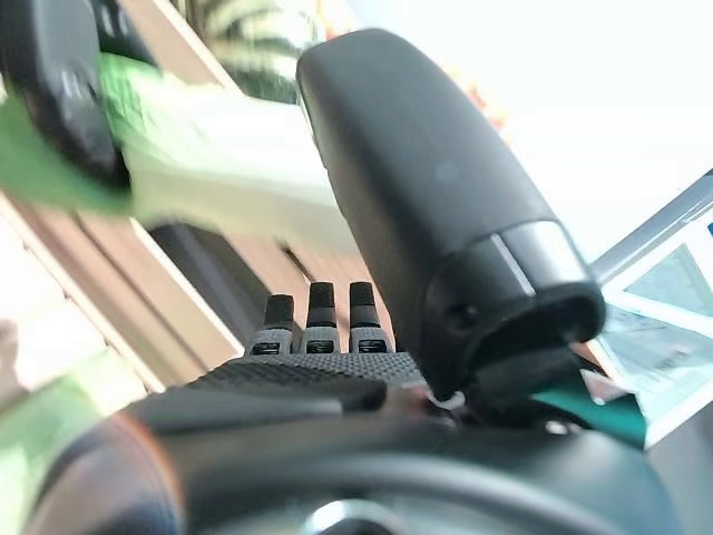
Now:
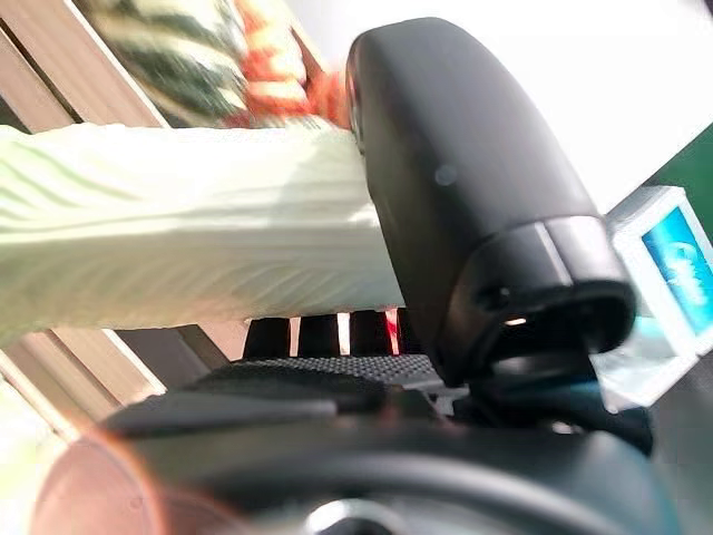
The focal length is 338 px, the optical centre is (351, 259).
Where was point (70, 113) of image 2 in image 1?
hidden
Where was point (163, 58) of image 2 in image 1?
[263, 77]
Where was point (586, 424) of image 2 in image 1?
on the gripper
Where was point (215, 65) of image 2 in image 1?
hidden
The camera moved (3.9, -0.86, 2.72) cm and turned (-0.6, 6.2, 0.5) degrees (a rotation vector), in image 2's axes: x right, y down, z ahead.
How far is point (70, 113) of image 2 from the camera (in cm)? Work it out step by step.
Same point in image 1: hidden, so can't triangulate
Depth ≈ 31.2 cm
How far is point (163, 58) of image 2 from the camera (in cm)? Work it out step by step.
Same point in image 1: (263, 77)
Lens distortion: small
Without the rotation = (263, 77) rotated by (0.6, -6.2, -0.5) degrees = (220, 67)
Disparity in x = 220 - 163 = 57 px
Pixels from centre = 220 - 351 = -131 px
Depth = (focal length × move right - pixels from centre × move ahead) / disparity = (338 × 3.9 - (-131) × 2.72) / 57 = (1318.2 - (-356.32)) / 57 = 1674.52 / 57 = 29.4 cm
